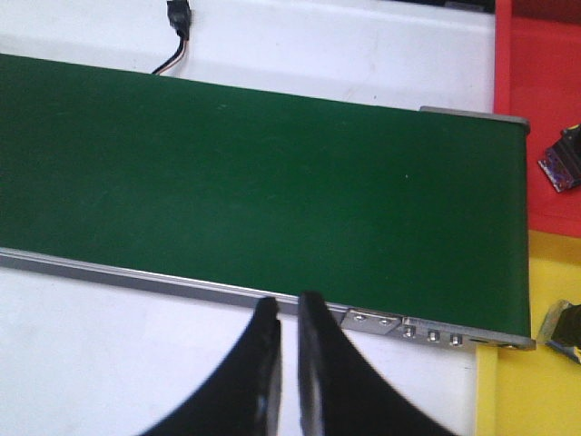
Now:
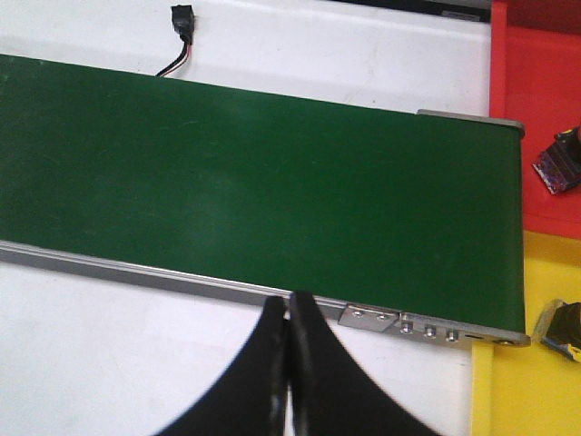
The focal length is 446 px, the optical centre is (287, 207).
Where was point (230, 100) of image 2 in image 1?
[228, 99]
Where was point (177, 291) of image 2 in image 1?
[177, 294]
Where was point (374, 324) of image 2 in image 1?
[376, 328]
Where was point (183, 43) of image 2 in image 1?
[180, 38]
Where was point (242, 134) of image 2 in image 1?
[241, 135]
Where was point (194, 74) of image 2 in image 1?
[191, 71]
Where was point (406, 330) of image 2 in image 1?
[408, 334]
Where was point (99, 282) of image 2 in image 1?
[98, 286]
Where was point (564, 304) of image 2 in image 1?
[570, 305]
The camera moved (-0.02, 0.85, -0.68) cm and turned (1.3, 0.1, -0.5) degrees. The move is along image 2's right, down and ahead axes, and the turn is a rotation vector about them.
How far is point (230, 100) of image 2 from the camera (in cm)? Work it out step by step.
Same point in image 1: (228, 99)
Lens distortion: small
With the camera's turn undone = (228, 99) rotated by (-1.3, -0.1, 0.5) degrees = (228, 109)
Parallax in y = 109 - 100 = 9 px, too small to triangulate
Depth by eye: about 34.0 cm
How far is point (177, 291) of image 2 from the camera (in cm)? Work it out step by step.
Same point in image 1: (177, 294)
Lens distortion: small
With the camera's turn undone = (177, 294) rotated by (-1.3, -0.1, 0.5) degrees = (175, 304)
Parallax in y = 304 - 291 = 13 px
Pixels from centre = 304 - 207 = 97 px
Depth = (focal length * move down - pixels from centre * move ahead) / parallax = (446 * 0.85 - 97 * (-0.68)) / 13 = (379.1 - (-65.96)) / 13 = 445.06 / 13 = 34.2 cm
